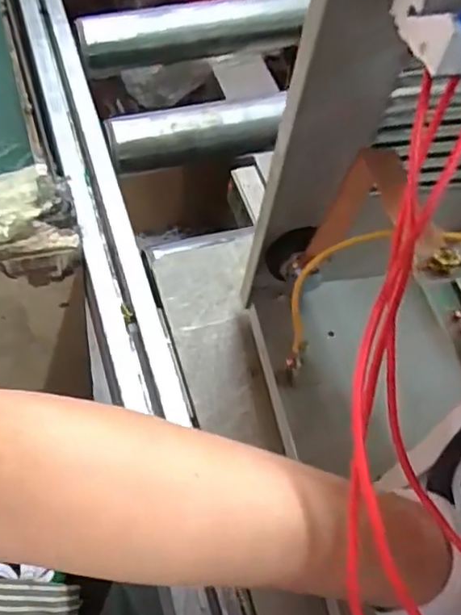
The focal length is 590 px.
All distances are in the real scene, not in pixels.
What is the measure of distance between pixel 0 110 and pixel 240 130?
210 millimetres

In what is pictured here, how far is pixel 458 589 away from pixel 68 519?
149 mm

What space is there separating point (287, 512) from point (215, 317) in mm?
215

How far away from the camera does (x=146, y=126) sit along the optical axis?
559 mm

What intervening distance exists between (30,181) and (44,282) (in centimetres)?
7.5

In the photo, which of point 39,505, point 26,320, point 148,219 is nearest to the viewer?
point 39,505

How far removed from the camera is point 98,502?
19.9 centimetres

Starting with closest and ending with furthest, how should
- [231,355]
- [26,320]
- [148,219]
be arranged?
[231,355], [26,320], [148,219]

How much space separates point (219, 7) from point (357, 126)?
1.392 ft

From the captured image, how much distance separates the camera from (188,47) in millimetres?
703

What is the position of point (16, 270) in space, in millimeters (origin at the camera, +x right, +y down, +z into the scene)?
(-161, -26, 436)

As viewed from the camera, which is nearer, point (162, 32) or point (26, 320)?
point (26, 320)

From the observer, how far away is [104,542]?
20.6cm

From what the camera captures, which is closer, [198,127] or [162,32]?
[198,127]

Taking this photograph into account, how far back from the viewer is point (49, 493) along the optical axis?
0.20 metres

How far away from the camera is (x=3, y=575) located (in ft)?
1.54

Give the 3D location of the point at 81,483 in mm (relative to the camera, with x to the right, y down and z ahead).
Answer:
(-53, 63, 199)

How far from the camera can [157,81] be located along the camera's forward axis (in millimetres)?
1095

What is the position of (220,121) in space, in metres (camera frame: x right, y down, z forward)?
(-0.015, -0.161, 0.574)

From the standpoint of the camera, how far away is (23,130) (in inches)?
19.35

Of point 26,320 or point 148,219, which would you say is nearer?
point 26,320

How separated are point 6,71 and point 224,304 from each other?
0.957 ft

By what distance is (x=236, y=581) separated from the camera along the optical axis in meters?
0.23
